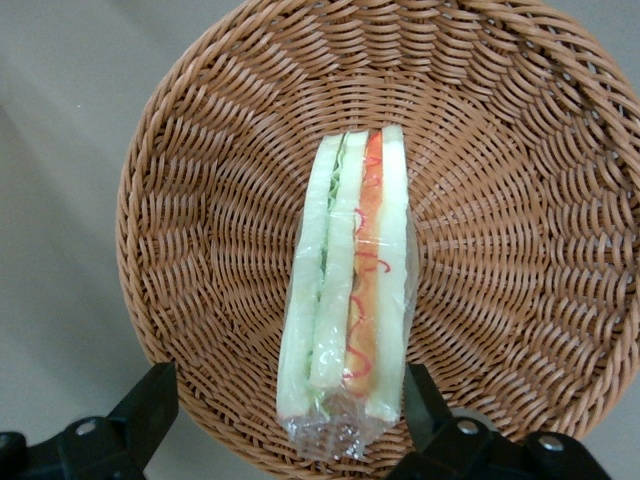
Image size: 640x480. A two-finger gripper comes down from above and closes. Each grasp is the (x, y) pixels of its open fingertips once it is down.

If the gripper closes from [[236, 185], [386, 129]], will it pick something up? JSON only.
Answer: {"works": false, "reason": "slips"}

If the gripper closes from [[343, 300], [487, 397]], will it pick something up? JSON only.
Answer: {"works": false, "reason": "finger_hits_object"}

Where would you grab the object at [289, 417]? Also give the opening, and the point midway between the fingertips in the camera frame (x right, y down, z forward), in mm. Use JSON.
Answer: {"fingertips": [[253, 335], [447, 317]], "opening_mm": 85, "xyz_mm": [10, 35, 167]}

